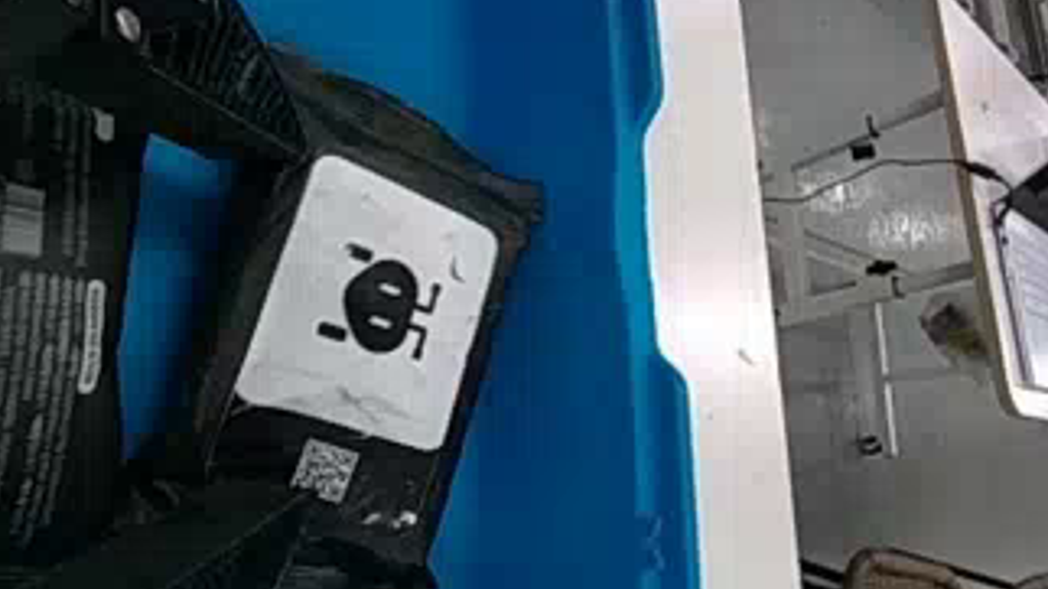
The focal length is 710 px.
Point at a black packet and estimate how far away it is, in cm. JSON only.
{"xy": [379, 235], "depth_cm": 19.4}
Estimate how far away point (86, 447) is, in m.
0.153
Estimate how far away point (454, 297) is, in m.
0.209
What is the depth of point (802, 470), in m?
1.813
